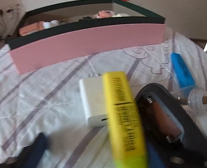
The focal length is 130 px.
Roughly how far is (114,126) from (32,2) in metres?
1.314

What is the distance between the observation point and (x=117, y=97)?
10.4cm

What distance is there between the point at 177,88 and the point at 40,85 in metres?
0.186

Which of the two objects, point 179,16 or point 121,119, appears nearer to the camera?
point 121,119

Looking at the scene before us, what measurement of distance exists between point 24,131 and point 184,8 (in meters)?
2.339

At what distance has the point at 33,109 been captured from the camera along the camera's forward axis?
0.131 metres

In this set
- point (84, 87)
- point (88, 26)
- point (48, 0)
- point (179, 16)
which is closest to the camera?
point (84, 87)

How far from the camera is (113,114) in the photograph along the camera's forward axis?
3.85 inches

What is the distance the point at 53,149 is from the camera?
0.101 meters

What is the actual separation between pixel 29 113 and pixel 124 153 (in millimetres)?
110

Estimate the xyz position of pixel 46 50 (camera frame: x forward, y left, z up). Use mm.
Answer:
(173, 83, 51)

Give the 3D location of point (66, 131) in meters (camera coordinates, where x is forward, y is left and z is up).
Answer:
(0.114, 0.035, -0.045)

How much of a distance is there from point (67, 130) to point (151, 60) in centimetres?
16.6

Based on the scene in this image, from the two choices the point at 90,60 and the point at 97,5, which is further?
the point at 97,5

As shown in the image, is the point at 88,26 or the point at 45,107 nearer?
the point at 45,107

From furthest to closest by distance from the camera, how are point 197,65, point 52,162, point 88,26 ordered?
point 197,65, point 88,26, point 52,162

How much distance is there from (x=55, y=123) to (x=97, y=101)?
0.160 feet

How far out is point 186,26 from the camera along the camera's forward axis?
177.9cm

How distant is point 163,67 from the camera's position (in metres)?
0.190

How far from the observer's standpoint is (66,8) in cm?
33.3

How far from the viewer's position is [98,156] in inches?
3.88

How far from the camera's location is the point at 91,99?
119 millimetres

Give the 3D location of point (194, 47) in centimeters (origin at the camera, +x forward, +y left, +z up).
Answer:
(25.8, -23.0, 9.8)
